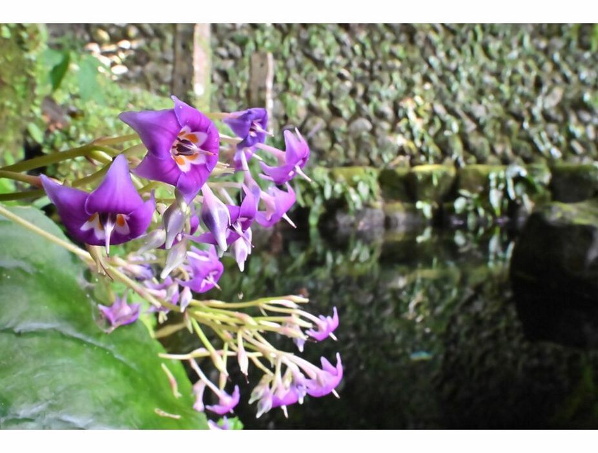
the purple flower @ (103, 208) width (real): 26 mm
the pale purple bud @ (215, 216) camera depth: 238 mm
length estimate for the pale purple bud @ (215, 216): 19 mm
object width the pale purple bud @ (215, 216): 8 mm
